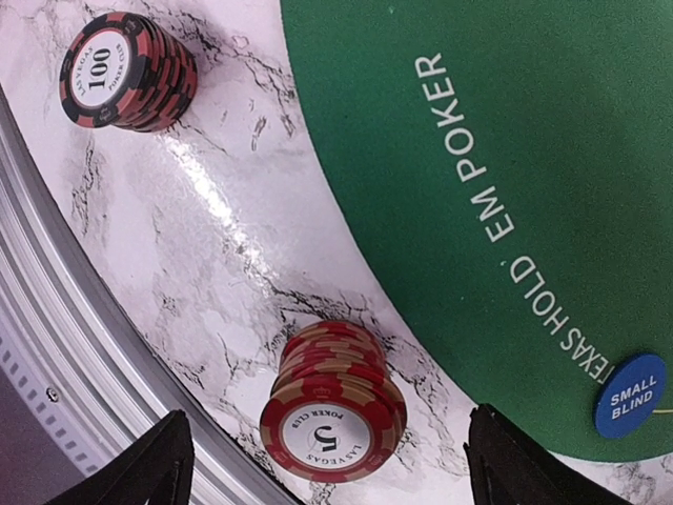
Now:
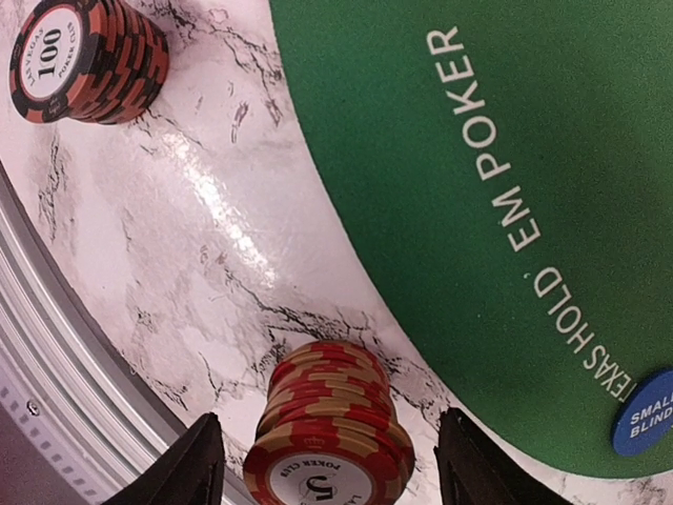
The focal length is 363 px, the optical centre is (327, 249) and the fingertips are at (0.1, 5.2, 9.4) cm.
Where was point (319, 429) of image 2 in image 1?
[326, 381]
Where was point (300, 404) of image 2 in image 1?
[309, 364]
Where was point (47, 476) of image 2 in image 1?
[60, 465]
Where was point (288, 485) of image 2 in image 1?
[298, 436]
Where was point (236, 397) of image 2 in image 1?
[249, 374]
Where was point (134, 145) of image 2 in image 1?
[165, 151]
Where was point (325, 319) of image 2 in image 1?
[330, 301]
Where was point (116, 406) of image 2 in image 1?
[134, 389]
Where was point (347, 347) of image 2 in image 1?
[349, 325]
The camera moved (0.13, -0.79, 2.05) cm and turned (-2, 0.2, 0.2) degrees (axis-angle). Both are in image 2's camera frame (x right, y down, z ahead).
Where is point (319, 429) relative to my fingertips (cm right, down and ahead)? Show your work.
Same point in image 1: (326, 381)
Lens distortion: too large to triangulate
Estimated depth ≈ 7.3 cm
Right of the camera ≈ -0.2 cm
Down from the camera ≈ 4.0 cm
Offset = (right, down, depth) − fingertips = (-0.2, 4.0, 7.3) − (0.1, 5.2, 9.4) = (-0.3, -1.2, -2.1) cm
Between the fingers? no
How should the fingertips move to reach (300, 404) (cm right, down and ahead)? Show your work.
Same point in image 1: (309, 364)
Lens distortion: too large to triangulate
Estimated depth ≈ 8.3 cm
Right of the camera ≈ -0.7 cm
Down from the camera ≈ 3.7 cm
Offset = (right, down, depth) − fingertips = (-0.7, 3.7, 8.3) − (0.1, 5.2, 9.4) = (-0.8, -1.5, -1.1) cm
Between the fingers? maybe
